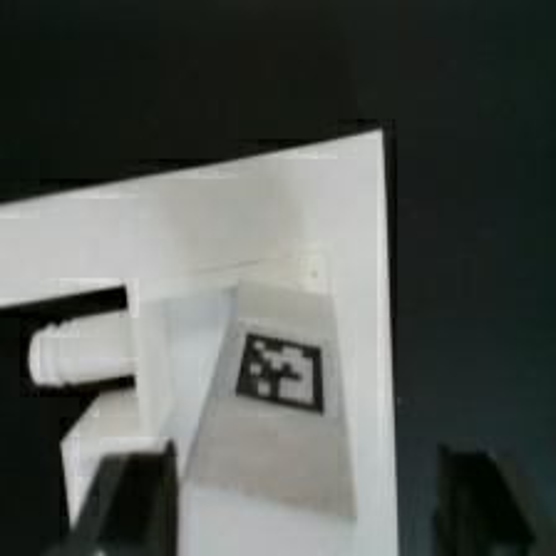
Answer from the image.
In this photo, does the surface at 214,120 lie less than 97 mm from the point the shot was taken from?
No
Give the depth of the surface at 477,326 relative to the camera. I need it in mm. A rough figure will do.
164 mm
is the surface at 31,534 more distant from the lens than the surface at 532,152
Yes
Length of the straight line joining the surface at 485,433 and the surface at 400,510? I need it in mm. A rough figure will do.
40 mm
